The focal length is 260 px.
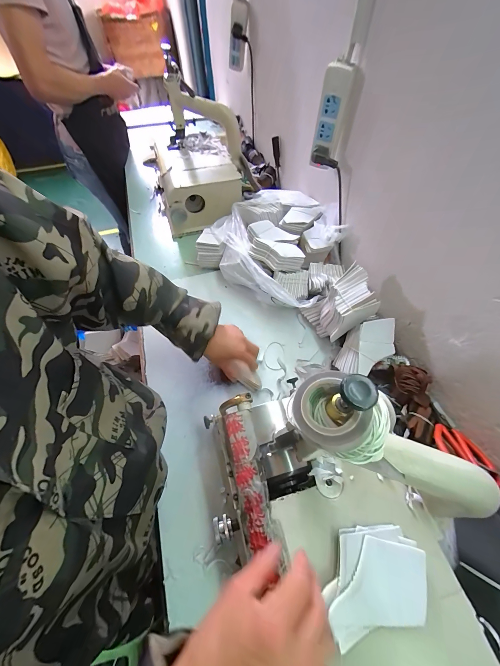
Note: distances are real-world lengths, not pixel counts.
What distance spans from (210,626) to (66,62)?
4.167ft

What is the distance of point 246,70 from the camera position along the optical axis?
2.998ft

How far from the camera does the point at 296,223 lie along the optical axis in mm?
659

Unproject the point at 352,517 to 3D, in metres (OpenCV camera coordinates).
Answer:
(0.126, 0.227, 0.313)

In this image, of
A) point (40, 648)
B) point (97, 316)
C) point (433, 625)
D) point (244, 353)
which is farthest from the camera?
point (244, 353)

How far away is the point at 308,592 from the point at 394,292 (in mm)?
483

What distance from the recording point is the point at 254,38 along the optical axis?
77.0 cm

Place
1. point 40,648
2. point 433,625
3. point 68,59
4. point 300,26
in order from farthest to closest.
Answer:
point 68,59
point 300,26
point 433,625
point 40,648

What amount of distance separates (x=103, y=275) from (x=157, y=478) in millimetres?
308

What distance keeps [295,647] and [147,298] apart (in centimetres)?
41.0

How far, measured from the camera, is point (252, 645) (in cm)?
18.0

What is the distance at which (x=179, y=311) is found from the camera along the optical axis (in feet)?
1.402

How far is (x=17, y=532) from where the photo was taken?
196mm

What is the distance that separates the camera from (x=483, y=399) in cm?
40.7

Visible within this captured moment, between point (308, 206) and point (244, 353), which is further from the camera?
point (308, 206)

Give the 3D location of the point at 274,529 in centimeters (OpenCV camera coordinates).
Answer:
(2.9, 23.3, 30.3)

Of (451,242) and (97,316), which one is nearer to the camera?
(97,316)

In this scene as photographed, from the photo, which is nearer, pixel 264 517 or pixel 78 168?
pixel 264 517

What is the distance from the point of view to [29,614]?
0.633ft

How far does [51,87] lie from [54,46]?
0.119 m

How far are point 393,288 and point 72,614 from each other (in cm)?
64.6

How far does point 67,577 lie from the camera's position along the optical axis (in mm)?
225

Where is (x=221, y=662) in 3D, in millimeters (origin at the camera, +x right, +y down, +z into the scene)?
(-20, 231, 179)
